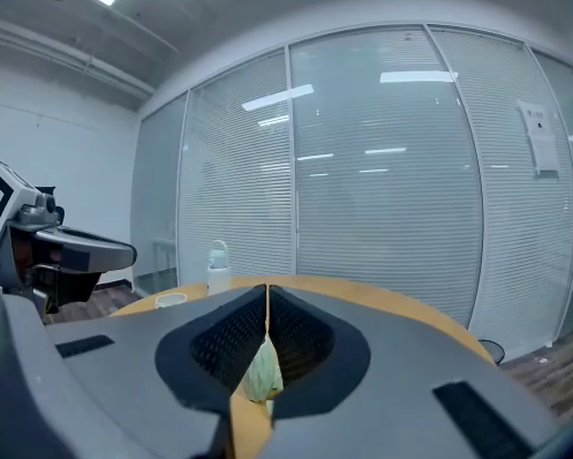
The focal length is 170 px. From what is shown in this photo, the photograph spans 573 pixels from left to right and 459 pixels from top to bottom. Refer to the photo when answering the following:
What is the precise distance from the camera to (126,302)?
146.4cm

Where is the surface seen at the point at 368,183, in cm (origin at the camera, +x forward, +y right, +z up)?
(86.1, 43.7, 23.0)

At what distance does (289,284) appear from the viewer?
79.4cm

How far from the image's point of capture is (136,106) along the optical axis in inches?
60.91

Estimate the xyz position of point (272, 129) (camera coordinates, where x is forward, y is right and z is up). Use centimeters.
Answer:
(101.7, -8.4, 65.2)

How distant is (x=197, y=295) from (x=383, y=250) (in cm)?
88.7

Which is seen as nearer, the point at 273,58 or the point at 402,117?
the point at 402,117

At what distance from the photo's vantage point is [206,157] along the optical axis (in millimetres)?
1220

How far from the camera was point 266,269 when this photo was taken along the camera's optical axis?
3.630ft

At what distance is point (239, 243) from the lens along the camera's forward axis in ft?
3.824

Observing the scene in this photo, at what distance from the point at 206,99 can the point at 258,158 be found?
87.8 centimetres

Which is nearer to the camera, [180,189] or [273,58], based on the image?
[273,58]

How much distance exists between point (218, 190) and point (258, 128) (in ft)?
1.772

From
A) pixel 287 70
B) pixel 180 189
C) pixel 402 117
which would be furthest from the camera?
pixel 180 189

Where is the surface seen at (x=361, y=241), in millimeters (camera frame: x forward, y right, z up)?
(901, 397, -70)

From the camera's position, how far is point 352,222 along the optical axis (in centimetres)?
91.1

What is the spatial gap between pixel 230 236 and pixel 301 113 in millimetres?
961

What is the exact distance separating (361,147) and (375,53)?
2.299 ft

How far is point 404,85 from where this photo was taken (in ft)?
2.321

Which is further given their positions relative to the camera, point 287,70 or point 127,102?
point 127,102

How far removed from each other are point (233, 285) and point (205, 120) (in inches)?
52.90

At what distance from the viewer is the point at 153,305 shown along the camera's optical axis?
0.468 meters

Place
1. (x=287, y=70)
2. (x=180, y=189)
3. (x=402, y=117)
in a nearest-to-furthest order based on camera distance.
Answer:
(x=402, y=117) → (x=287, y=70) → (x=180, y=189)
